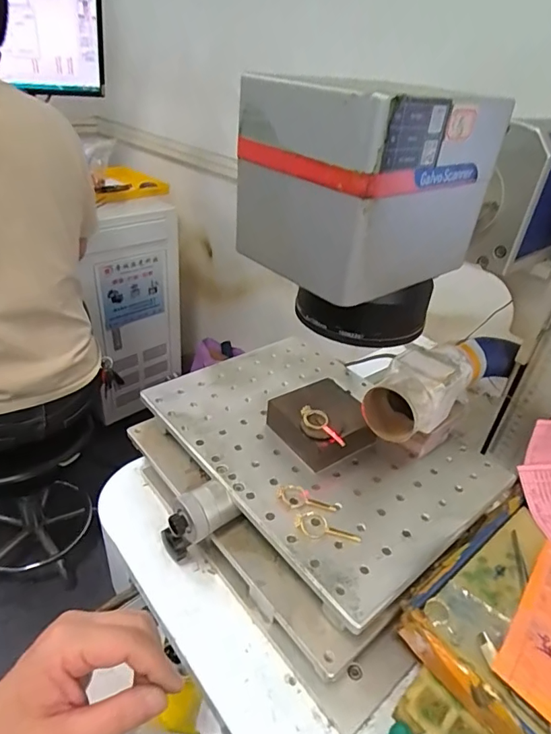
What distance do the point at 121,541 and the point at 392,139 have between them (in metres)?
0.404

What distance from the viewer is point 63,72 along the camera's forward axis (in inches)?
52.94

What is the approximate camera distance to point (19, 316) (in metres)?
0.877

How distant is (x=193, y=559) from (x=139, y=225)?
1058 millimetres

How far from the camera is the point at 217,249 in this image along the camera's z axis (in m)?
1.574

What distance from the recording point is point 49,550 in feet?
3.671

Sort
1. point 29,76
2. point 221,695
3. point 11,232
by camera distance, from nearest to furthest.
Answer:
point 221,695 < point 11,232 < point 29,76

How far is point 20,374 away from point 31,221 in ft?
0.951

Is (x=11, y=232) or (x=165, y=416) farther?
(x=11, y=232)

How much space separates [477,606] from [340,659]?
0.373ft

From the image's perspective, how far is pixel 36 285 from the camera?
936 mm

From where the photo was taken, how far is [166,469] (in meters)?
0.450

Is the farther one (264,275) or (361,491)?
(264,275)

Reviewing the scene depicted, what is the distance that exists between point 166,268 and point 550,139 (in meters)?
1.190

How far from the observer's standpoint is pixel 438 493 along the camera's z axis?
394 mm

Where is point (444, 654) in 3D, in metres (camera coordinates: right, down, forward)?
(0.113, 0.192, 0.308)

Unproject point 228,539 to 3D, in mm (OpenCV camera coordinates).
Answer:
(-39, 144, 385)

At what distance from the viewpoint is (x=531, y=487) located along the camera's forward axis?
0.437 meters

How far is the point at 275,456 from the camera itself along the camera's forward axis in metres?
0.412

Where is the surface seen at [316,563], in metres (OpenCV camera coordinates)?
(0.029, 0.139, 0.326)

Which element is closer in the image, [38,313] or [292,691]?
[292,691]

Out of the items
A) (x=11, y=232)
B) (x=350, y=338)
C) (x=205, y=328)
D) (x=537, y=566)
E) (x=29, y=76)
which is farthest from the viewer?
(x=205, y=328)

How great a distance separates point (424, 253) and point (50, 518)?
1.241 meters
